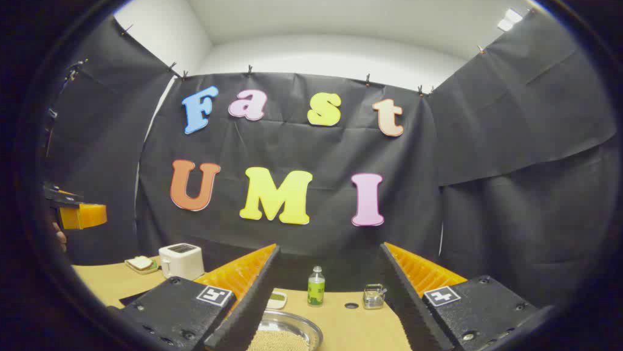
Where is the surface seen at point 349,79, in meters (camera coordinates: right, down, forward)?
(0.243, -0.732, 1.151)

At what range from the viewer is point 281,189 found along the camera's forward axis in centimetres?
97.5

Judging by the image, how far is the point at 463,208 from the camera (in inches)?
28.24

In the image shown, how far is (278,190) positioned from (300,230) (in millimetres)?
248

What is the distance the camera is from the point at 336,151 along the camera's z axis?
1.04 meters

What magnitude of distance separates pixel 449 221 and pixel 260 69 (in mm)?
1555

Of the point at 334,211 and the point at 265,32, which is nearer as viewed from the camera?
the point at 334,211

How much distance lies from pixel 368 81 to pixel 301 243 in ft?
3.96

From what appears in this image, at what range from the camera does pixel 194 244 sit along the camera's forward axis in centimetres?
84.8

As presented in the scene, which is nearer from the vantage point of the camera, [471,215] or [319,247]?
[471,215]

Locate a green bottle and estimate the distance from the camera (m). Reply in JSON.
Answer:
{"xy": [316, 286], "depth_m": 0.601}

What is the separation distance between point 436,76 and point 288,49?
1.69 meters

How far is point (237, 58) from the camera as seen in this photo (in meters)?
1.68

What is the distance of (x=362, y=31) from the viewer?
168.3 centimetres

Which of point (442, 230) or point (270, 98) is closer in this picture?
point (442, 230)

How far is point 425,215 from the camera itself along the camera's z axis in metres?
0.91

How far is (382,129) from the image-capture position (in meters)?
1.06

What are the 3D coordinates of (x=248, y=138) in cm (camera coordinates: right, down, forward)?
(-34.6, -22.6, 101.4)
